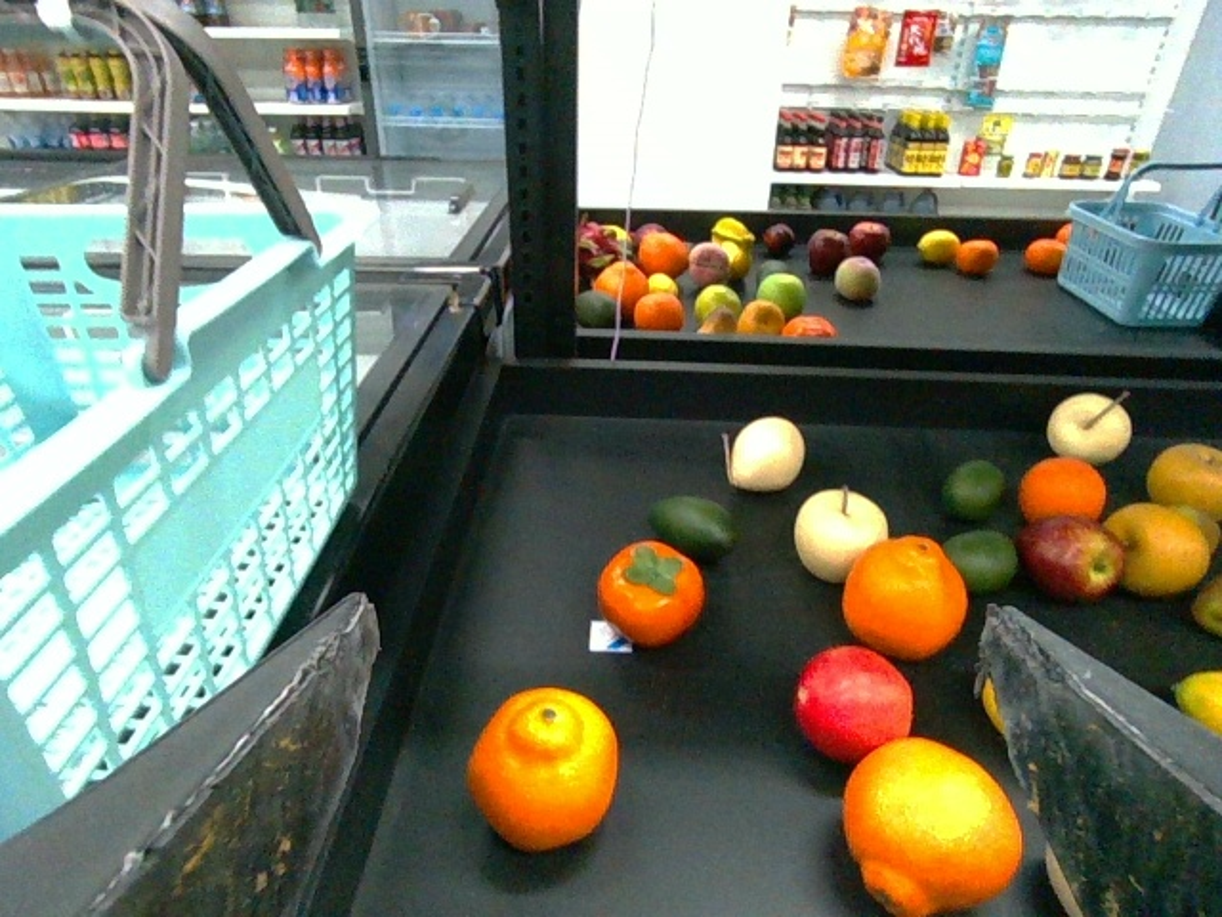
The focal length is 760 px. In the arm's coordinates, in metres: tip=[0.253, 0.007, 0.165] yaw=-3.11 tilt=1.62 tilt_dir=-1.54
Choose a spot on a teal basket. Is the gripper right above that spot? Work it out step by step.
Teal basket: pixel (170, 476)
Going straight down, the gripper lands: below the picture
Gap right in the picture ≈ -0.161 m
Gap up in the picture ≈ 0.155 m
Picture right, in the arm's axes = (cos(yaw), sin(yaw)) = (cos(-3.11), sin(-3.11)) = (-1.000, -0.032)
Picture up, in the arm's axes = (-sin(yaw), cos(yaw)) = (0.032, -1.000)
Move = gap right * picture right + gap up * picture up = -0.161 * (-1.000, -0.032) + 0.155 * (0.032, -1.000) = (0.166, -0.150) m
Target = tip + move = (0.253, 0.007) + (0.166, -0.150) = (0.419, -0.143) m
Distance to move = sqrt(0.166^2 + (-0.150)^2) = 0.224 m
Lined up (within 0.02 m)? 0.224 >= 0.02, so no
